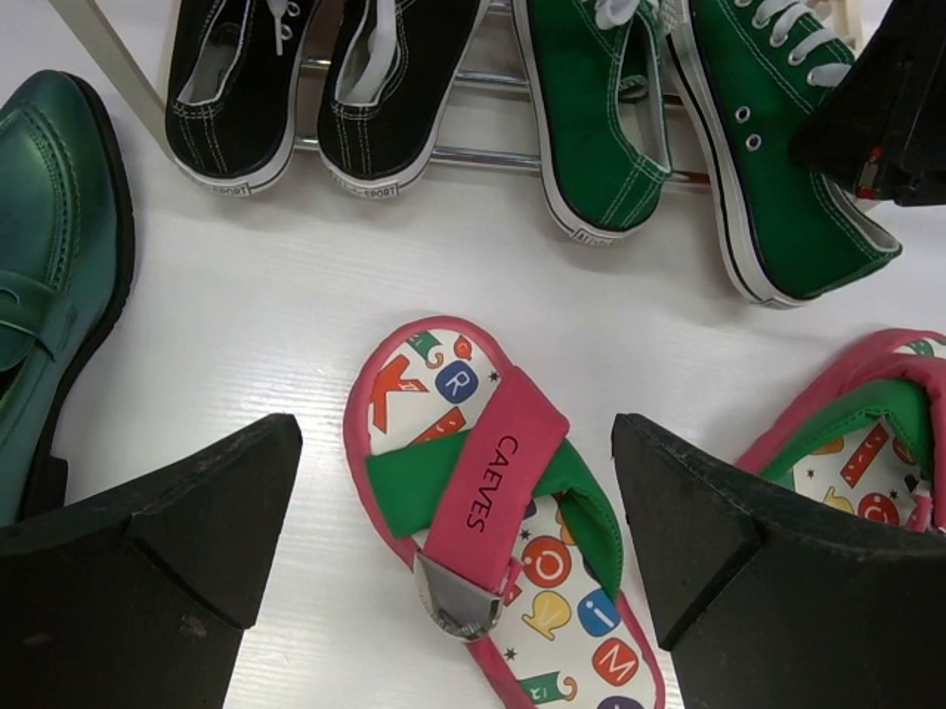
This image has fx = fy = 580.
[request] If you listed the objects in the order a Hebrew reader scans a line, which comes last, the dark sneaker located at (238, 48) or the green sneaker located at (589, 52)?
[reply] the dark sneaker
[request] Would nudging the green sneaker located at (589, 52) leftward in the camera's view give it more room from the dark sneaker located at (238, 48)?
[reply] no
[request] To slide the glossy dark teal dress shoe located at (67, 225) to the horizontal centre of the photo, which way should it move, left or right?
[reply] right
